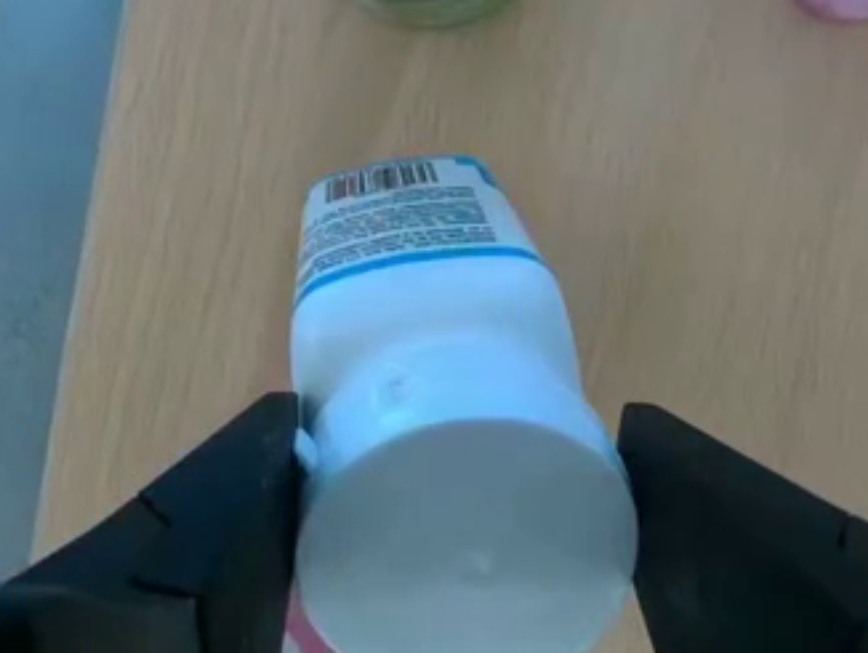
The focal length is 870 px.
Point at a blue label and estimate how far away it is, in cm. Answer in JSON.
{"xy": [406, 225], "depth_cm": 12.6}
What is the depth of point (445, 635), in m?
0.094
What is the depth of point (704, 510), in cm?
7.7
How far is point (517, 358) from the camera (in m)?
0.101
